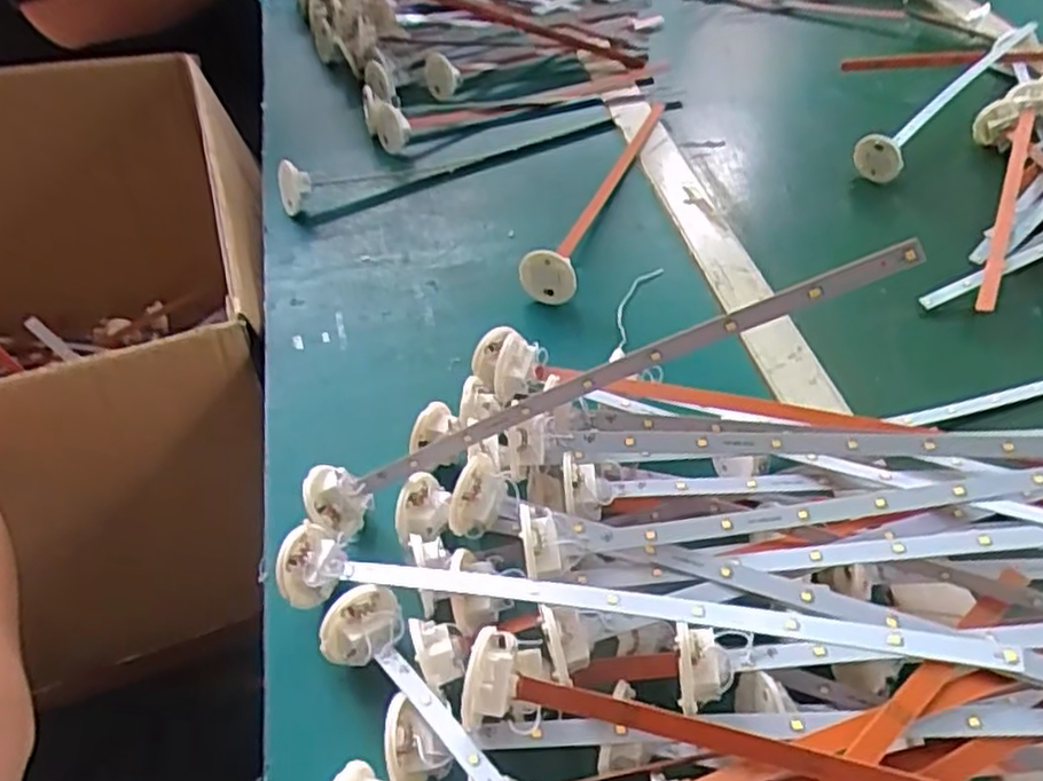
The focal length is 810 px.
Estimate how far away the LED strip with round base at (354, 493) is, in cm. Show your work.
Edge pixels: (317, 525), (912, 239)
Actual size ≈ 28.4 cm
Size in pixels = sqrt((912 - 317)^2 + (525 - 239)^2) = 660 px
Depth = focal length * actual size / size in pixels = 810 * 28.4 / 660 = 34.9 cm
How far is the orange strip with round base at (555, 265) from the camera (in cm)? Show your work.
Edge pixels: (655, 103), (555, 306)
Actual size ≈ 17.4 cm
Size in pixels = sqrt((655 - 555)^2 + (306 - 103)^2) = 226 px
Depth = focal length * actual size / size in pixels = 810 * 17.4 / 226 = 62.4 cm
